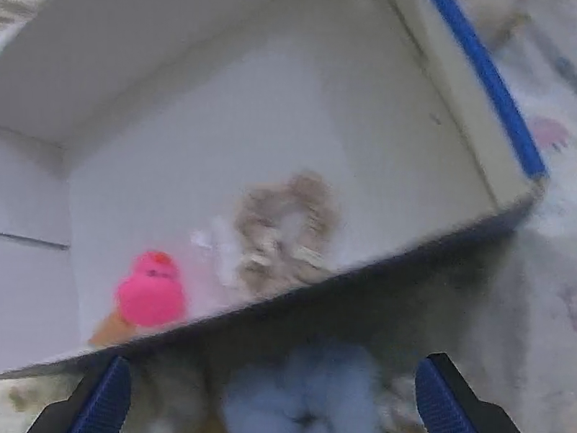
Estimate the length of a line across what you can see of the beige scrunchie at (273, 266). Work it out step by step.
Real span ~ 5.7 cm
Opposite edges: (242, 248), (337, 217)
Span in the image = sqrt((337 - 242)**2 + (248 - 217)**2) = 100 px
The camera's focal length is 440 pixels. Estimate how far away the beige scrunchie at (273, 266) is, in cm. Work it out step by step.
Distance from the camera = focal length * real span / span in the image = 440 * 5.7 / 100 = 25.1 cm
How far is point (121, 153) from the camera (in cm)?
34.6
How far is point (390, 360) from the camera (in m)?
0.21
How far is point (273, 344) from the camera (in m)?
0.25
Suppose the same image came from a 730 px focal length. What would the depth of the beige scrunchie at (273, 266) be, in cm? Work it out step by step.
Distance from the camera = focal length * real span / span in the image = 730 * 5.7 / 100 = 41.6 cm
